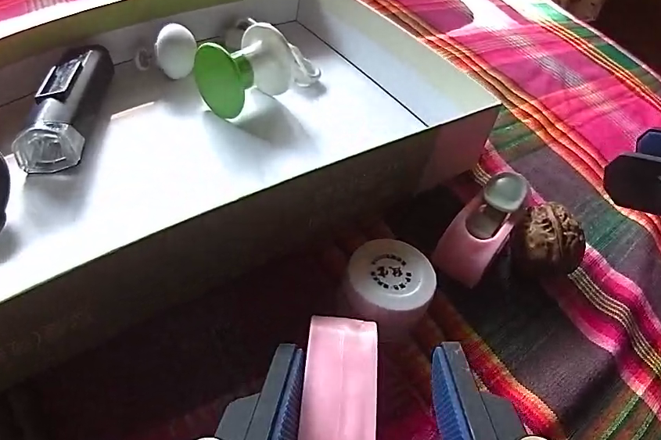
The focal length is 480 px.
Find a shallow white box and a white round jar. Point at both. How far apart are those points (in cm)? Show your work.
Shallow white box: at (445, 138), depth ~ 16.8 cm
White round jar: at (389, 287), depth ~ 13.7 cm
Gap in the image plane ~ 5.4 cm
Depth gap = 16.8 - 13.7 = 3.1 cm
Straight-line distance = sqrt(gap in the image plane**2 + depth gap**2) = sqrt(5.4**2 + 3.1**2) = 6.2 cm
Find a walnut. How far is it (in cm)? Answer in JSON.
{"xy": [547, 236], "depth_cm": 16.1}
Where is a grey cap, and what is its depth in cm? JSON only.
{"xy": [485, 223], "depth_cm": 16.3}
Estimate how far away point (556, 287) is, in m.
0.174
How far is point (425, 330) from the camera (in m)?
0.151
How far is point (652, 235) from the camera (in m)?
0.204
